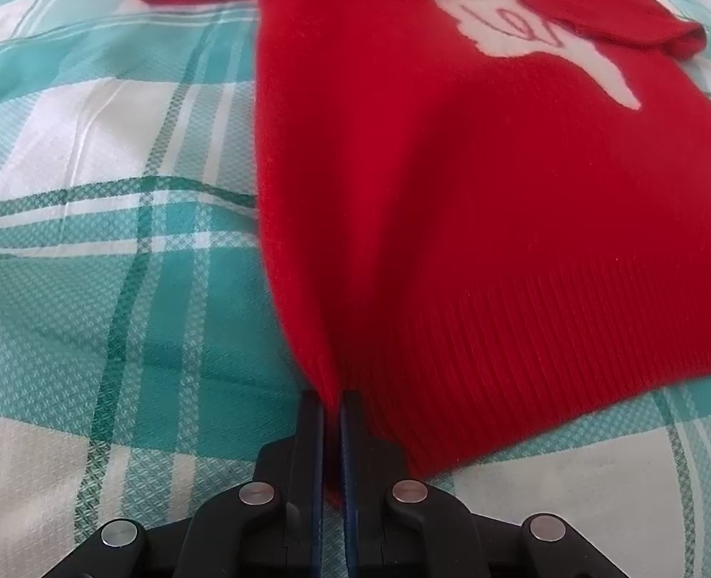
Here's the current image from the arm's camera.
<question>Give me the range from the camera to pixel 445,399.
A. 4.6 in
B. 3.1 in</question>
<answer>A. 4.6 in</answer>
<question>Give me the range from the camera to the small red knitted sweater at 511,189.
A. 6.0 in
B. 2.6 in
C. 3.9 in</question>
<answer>A. 6.0 in</answer>
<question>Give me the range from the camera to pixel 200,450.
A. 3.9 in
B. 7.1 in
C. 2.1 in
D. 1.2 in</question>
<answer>A. 3.9 in</answer>
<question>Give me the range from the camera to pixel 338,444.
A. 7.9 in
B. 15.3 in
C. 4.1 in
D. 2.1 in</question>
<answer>C. 4.1 in</answer>
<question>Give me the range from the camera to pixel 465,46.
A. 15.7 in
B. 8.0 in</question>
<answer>B. 8.0 in</answer>
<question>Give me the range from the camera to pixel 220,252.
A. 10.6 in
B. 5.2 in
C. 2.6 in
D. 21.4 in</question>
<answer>B. 5.2 in</answer>
